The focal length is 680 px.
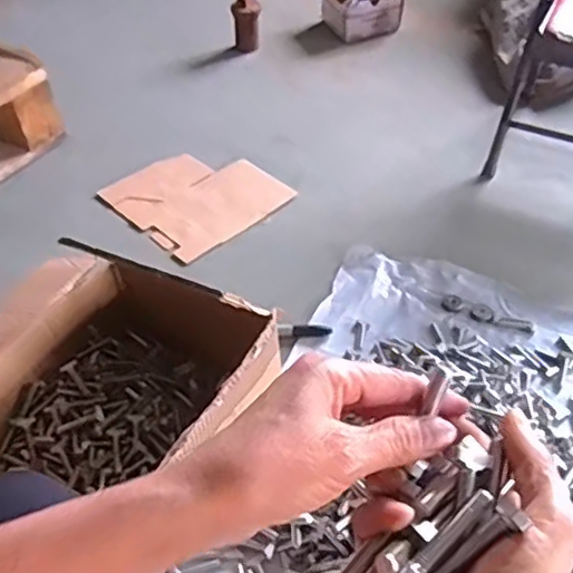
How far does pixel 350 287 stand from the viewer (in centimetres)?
106.3

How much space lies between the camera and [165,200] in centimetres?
121.8

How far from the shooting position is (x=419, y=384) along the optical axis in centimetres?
31.6

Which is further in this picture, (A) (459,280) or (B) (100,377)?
(A) (459,280)

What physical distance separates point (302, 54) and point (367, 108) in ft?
0.910

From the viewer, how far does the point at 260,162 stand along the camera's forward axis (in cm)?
134.4

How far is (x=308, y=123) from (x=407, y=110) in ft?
0.713

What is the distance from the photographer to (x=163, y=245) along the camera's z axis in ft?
3.761

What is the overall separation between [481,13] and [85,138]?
3.467 feet

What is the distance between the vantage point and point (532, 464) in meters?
0.295

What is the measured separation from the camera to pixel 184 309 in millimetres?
915

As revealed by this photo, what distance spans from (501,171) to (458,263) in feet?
0.891

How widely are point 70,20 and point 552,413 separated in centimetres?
132.5

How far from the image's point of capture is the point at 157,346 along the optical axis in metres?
0.899

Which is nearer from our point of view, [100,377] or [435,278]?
[100,377]

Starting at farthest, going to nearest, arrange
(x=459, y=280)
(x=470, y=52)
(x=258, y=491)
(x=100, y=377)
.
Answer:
(x=470, y=52) → (x=459, y=280) → (x=100, y=377) → (x=258, y=491)

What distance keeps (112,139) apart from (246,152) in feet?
0.850

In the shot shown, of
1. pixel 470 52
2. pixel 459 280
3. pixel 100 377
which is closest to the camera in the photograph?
pixel 100 377

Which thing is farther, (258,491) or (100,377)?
(100,377)

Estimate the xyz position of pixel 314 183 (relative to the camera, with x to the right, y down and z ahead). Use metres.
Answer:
(0.055, -0.195, 1.295)

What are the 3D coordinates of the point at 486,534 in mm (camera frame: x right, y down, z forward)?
(83, 103, 277)

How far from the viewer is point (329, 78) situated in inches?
63.01

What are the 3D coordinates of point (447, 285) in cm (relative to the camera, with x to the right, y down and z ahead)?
(25.1, 0.0, 105.4)
